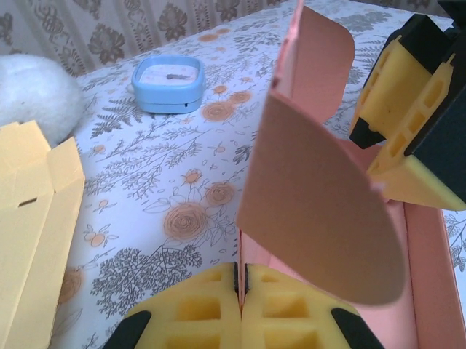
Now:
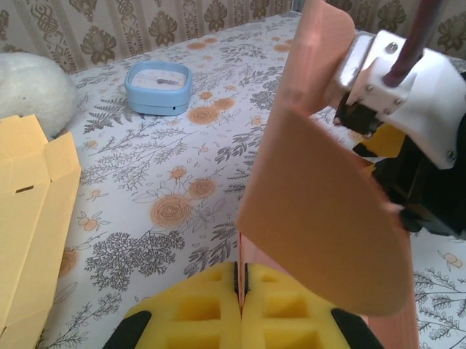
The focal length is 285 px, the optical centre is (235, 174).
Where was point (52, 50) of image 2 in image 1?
[59, 52]
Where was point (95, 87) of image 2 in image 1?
[104, 88]
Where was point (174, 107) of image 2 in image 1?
[186, 104]
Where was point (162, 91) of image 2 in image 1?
[172, 87]
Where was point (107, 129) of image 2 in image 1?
[115, 132]
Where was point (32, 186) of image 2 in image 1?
[35, 198]
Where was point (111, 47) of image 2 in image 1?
[120, 45]
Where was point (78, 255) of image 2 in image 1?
[83, 276]
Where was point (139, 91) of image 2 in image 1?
[147, 89]
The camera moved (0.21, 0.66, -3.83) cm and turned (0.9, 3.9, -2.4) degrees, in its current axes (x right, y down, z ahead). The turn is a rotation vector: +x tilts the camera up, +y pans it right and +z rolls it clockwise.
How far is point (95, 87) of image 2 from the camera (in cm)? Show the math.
In image 1: (104, 88)
Lens distortion: small
With the camera's turn undone = (104, 88) rotated by (-0.9, -3.9, 2.4) degrees = (84, 84)
Shift in x = 84 − 95 = -11 px
Pixels from centre = 84 − 235 = -151 px
Depth = (focal length × move right − pixels from centre × move ahead) ÷ shift = (285 × 0.21 − (-151) × (-3.83)) ÷ (-11) = (59.85 − 578.33) ÷ (-11) = -518.48 ÷ (-11) = 47.1 cm
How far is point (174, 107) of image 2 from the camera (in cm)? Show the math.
In image 1: (186, 104)
Lens distortion: small
With the camera's turn undone = (186, 104) rotated by (-0.9, -3.9, 2.4) degrees = (169, 105)
Shift in x = 169 − 174 = -5 px, too small to triangulate
Depth by eye ≈ 39.9 cm
